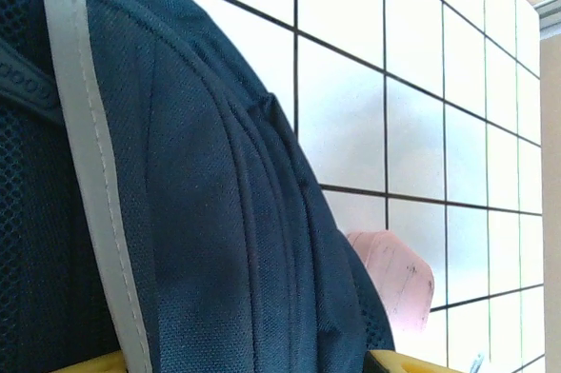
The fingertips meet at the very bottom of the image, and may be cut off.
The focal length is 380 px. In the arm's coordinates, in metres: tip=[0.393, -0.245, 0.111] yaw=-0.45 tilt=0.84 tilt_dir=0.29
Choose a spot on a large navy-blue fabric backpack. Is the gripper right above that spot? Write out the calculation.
Large navy-blue fabric backpack: at (140, 211)
Where the gripper would land: (242, 361)
Offset right in the image ≈ -0.030 m
Offset up in the image ≈ 0.038 m
Image right, in the arm's axes = (cos(yaw), sin(yaw)) = (cos(-0.45), sin(-0.45)) = (0.900, -0.435)
Image up, in the arm's axes = (-sin(yaw), cos(yaw)) = (0.435, 0.900)
Move = offset right × image right + offset up × image up = -0.030 × (0.900, -0.435) + 0.038 × (0.435, 0.900) = (-0.010, 0.047) m
New position = tip + move = (0.393, -0.245) + (-0.010, 0.047) = (0.383, -0.198) m
Distance to move = √((-0.010)² + 0.047²) = 0.048 m
Lined up (within 0.02 m)? 0.048 ≥ 0.02, so no
